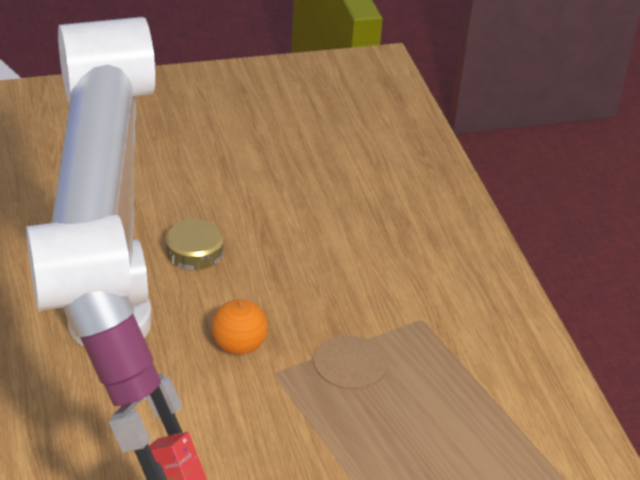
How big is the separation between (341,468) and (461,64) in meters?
2.04

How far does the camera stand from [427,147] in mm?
2316

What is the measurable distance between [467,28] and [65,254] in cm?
231.0

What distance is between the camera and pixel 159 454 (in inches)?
58.68

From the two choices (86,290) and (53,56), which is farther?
(53,56)

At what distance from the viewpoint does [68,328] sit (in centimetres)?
192.6

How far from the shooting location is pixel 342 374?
189.1cm

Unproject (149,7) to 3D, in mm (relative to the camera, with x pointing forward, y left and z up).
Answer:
(4182, 511, 697)

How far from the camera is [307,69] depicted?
2.48 m

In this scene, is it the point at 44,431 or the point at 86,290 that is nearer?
the point at 86,290

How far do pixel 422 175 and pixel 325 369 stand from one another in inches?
18.96

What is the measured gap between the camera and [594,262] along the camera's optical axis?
3388mm

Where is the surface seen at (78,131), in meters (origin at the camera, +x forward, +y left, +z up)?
(1.492, 0.258, 0.116)

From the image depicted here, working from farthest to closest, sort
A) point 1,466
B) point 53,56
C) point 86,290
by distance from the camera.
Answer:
1. point 53,56
2. point 1,466
3. point 86,290

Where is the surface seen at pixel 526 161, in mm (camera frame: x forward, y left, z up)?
(3692, -546, 208)

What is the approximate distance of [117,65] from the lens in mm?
1535

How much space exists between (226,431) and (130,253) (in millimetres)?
264

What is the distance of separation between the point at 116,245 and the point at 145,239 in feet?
2.21

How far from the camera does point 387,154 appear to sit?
2294mm

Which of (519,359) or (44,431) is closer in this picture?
(44,431)

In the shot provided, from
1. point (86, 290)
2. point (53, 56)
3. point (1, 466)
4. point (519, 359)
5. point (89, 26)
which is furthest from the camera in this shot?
point (53, 56)

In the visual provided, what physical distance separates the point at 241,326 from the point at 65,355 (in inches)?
9.64

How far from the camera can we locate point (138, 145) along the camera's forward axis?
2.27 metres
